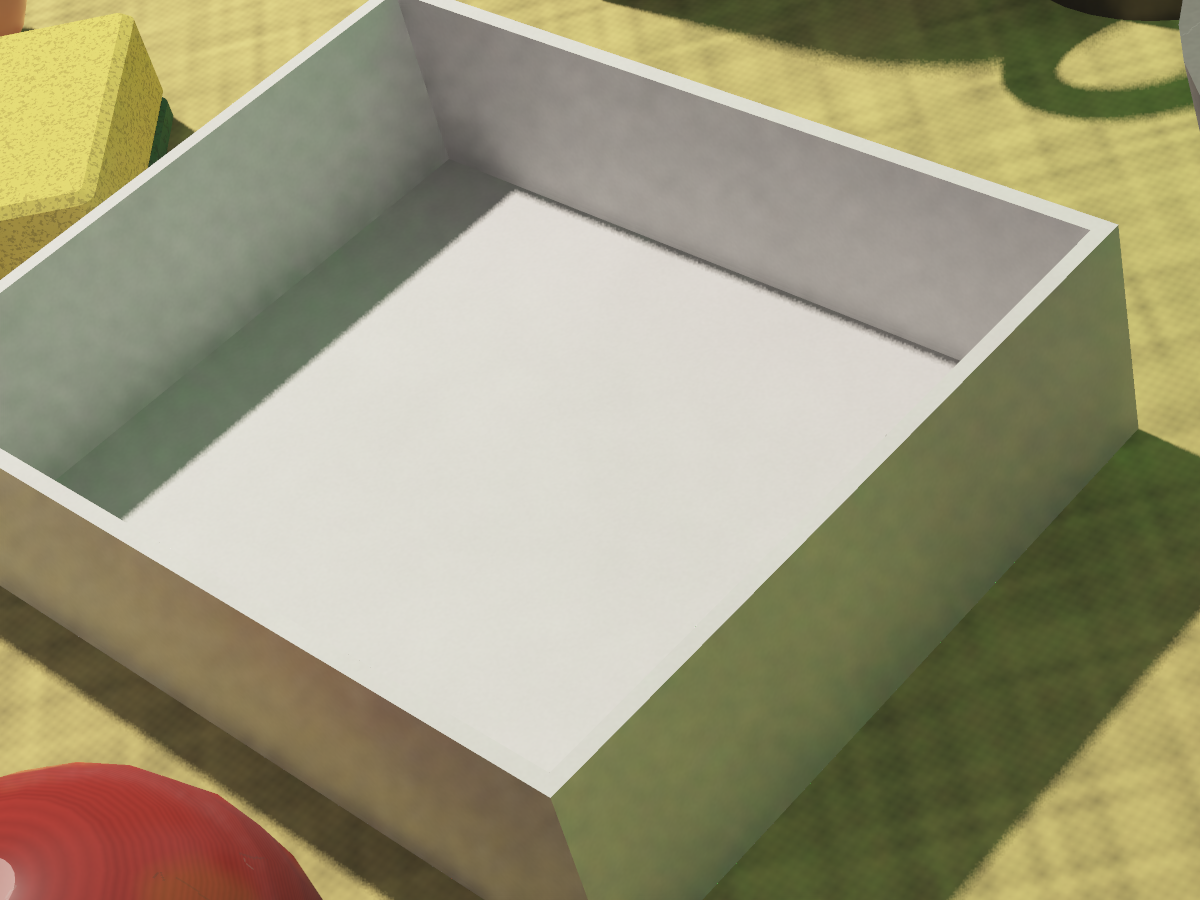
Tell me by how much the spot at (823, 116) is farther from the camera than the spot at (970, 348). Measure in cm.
Approximately 7.1 cm.
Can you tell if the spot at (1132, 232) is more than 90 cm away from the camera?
No.
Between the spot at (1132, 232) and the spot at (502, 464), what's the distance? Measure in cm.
Approximately 12.4 cm.
